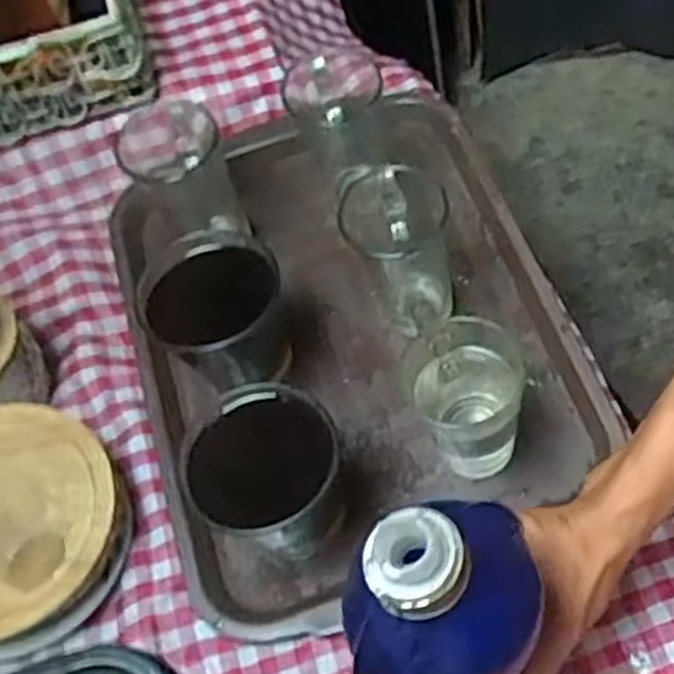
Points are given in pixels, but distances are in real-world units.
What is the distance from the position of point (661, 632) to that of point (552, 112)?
1.285m

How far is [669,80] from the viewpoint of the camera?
61.87 inches

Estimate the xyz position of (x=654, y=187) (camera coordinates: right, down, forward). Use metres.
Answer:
(0.580, -0.272, 1.490)

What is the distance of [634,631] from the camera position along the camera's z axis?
1.602 ft

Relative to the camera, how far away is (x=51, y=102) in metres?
0.726

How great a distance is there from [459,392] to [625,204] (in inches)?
41.77

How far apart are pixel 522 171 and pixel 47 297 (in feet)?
3.462

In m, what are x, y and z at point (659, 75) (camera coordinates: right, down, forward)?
(0.624, -0.502, 1.587)

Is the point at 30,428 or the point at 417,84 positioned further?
the point at 417,84

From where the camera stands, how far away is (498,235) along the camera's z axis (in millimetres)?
657

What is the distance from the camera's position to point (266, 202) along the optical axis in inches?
28.83

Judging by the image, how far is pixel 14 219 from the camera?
73.7 centimetres

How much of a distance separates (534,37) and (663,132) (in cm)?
30.7

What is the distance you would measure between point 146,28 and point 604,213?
0.946 m

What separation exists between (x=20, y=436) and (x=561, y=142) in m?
1.223

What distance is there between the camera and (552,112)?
159.7 cm

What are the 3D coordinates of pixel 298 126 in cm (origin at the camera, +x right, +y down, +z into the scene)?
(-2.8, -17.5, 73.8)

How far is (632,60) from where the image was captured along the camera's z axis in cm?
162.1

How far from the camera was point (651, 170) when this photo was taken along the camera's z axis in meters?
1.504

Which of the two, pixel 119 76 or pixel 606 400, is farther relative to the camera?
pixel 119 76
